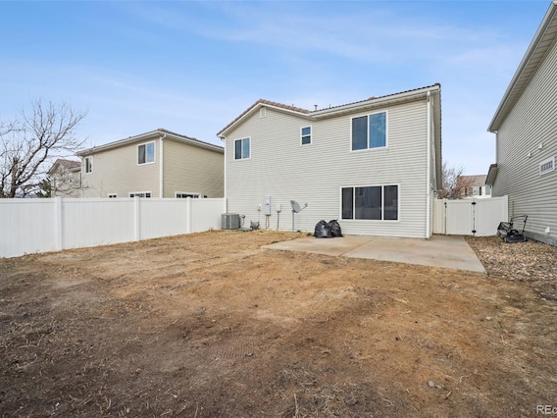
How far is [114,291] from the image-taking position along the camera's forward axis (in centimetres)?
465

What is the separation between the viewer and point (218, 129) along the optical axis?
15.8 meters

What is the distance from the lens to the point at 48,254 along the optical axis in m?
8.10

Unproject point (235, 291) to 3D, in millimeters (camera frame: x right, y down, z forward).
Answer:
(-683, 1338, 4528)

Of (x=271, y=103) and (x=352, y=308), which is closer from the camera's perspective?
(x=352, y=308)

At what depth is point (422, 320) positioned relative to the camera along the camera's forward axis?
3.30 m

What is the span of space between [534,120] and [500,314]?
32.0ft

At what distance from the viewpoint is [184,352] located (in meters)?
2.68

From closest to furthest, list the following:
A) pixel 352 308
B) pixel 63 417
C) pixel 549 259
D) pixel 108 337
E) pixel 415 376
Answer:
pixel 63 417 → pixel 415 376 → pixel 108 337 → pixel 352 308 → pixel 549 259

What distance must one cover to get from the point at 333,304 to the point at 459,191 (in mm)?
32598

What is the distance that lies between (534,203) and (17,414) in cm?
1301

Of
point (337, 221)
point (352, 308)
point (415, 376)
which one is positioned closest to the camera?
point (415, 376)

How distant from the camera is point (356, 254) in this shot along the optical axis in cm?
734

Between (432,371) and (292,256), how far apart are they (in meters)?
5.10

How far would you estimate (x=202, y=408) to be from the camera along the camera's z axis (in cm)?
190

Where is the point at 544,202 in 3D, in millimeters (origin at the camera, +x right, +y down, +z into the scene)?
(8321, -211, 8417)

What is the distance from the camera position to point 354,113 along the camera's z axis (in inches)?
451

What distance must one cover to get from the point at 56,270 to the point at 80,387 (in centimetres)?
530

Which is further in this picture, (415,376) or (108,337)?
(108,337)

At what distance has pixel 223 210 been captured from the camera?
1525 cm

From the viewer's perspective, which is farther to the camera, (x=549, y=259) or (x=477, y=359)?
(x=549, y=259)

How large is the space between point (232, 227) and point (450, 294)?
11.5 meters

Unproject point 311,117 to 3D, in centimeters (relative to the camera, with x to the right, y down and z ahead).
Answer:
(149, -411, 1235)
